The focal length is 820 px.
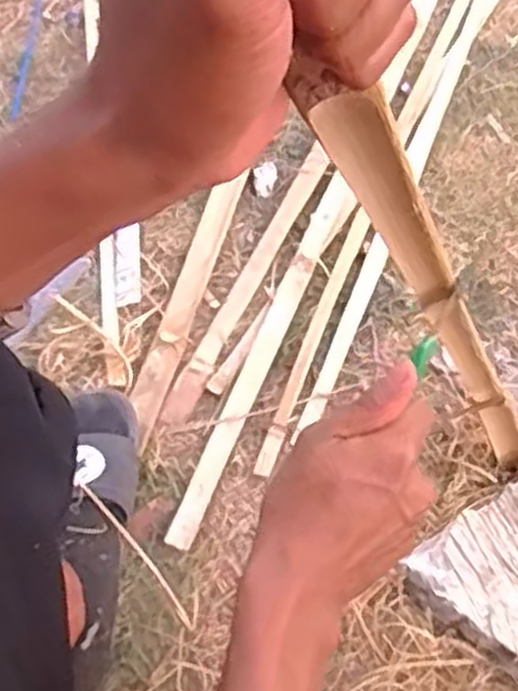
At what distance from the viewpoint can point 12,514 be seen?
381 mm

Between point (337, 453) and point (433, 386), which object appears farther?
point (433, 386)

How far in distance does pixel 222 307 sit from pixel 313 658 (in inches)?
21.37

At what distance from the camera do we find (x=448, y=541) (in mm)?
684

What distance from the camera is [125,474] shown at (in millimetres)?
736

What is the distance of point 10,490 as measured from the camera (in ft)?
1.245

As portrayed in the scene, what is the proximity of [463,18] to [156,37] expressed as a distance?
3.150 ft

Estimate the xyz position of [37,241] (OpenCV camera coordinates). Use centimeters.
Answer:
(-6.0, -2.9, 23.7)

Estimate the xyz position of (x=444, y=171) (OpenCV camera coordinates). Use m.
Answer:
(0.214, -0.201, 0.922)

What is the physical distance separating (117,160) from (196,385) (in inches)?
24.39

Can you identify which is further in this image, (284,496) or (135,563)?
(135,563)

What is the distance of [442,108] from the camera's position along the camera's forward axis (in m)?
0.965

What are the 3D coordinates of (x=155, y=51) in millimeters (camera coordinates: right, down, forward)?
(-22, -66, 188)

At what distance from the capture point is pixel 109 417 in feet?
2.565

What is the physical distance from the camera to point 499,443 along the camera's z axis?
0.725 meters

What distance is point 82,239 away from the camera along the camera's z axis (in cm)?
24.2

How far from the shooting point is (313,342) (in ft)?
2.762

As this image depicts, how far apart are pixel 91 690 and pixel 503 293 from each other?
0.547m

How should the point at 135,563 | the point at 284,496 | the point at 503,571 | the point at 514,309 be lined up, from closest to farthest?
the point at 284,496, the point at 503,571, the point at 135,563, the point at 514,309

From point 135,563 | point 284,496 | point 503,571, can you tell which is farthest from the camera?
point 135,563

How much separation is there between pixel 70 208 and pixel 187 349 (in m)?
0.622

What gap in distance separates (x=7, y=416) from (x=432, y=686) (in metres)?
0.458
